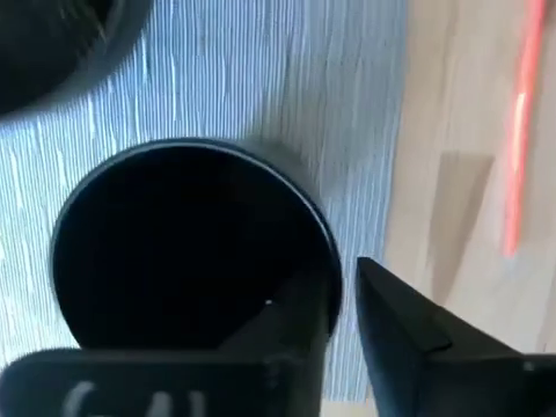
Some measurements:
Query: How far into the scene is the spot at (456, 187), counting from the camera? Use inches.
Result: Roughly 8.3 in.
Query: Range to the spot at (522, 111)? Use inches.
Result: Its depth is about 7.7 in.
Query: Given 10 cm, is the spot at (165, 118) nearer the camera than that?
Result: Nope.
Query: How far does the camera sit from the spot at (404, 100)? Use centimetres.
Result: Depth: 20.1 cm.
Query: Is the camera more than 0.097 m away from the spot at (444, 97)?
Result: Yep.
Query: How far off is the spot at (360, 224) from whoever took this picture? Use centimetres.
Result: Close to 22.1 cm.
